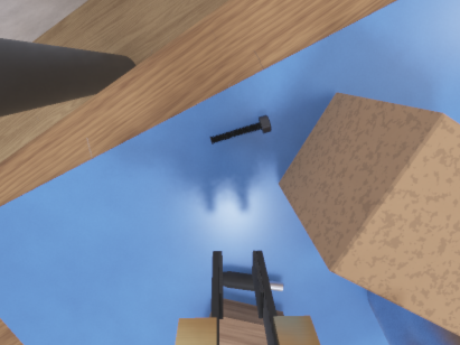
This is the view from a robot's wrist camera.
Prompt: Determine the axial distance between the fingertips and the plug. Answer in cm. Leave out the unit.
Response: 2.7

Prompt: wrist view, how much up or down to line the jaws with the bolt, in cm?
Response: up 5.9

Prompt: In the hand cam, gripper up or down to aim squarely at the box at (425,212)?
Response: up

